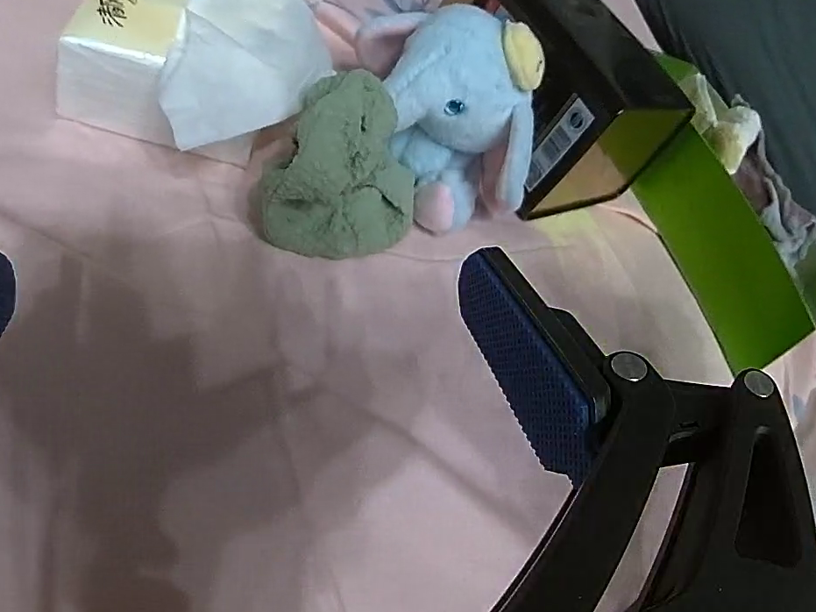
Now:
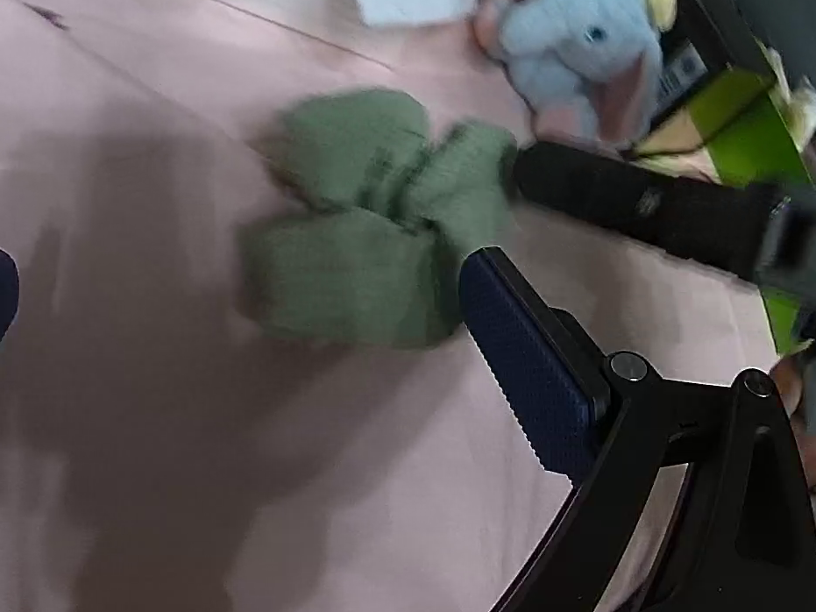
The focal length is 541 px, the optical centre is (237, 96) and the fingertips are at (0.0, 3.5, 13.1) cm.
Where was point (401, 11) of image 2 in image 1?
[216, 128]
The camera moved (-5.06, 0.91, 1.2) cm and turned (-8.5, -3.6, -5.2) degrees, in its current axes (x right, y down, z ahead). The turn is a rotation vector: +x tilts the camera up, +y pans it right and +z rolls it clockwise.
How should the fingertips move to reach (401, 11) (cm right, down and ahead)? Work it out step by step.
In image 1: (216, 128)
Lens distortion: small
With the camera's turn undone = (216, 128) rotated by (8.5, 3.6, 5.2) degrees = (251, 47)
Shift in x = 251 - 401 = -150 px
Pixels from centre = 251 - 237 = 14 px
Depth = (focal length · move right - pixels from centre · move ahead) / shift = (541 · (-5.06) - 14 · 1.2) / (-150) = (-2737.46 - 16.8) / (-150) = -2754.26 / (-150) = 18.4 cm
Right of the camera ≈ 5.8 cm
Down from the camera ≈ -3.0 cm
From the fingertips = (right, down, depth) - fingertips = (5.8, -3.0, 18.4) - (0.0, 3.5, 13.1) = (5.8, -6.5, 5.3) cm
Between the fingers? no
